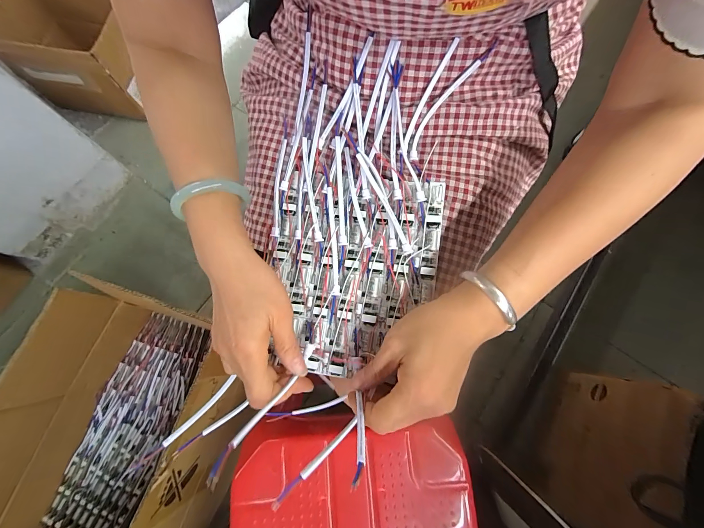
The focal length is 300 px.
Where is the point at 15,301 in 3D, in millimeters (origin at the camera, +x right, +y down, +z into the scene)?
(-976, 109, 868)

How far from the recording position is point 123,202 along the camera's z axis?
0.97 m

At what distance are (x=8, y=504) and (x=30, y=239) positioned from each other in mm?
651

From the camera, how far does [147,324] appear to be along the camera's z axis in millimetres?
677

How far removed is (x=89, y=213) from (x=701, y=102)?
4.164ft

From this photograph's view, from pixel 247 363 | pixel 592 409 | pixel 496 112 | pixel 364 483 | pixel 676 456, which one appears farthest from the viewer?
pixel 592 409

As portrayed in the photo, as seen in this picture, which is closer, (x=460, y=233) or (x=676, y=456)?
(x=460, y=233)

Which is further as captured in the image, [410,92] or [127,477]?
[127,477]

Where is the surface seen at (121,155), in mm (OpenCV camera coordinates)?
(-771, -363, 1004)

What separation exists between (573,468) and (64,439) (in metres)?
1.05

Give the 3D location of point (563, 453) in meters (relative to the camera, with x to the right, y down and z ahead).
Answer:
(0.496, 0.442, 0.701)

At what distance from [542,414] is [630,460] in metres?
0.22

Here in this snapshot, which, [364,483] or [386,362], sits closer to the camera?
[386,362]

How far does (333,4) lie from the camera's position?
0.22 metres

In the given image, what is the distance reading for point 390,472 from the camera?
1.141 feet

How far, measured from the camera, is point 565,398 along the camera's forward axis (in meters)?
0.76

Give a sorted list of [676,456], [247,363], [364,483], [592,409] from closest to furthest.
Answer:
[247,363], [364,483], [676,456], [592,409]

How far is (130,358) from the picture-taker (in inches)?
25.69

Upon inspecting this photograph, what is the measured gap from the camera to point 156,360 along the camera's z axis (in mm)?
655

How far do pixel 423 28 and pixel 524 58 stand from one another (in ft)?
0.48

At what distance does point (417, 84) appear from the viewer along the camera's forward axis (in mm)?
308

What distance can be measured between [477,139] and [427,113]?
61 mm

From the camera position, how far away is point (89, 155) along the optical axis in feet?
2.76
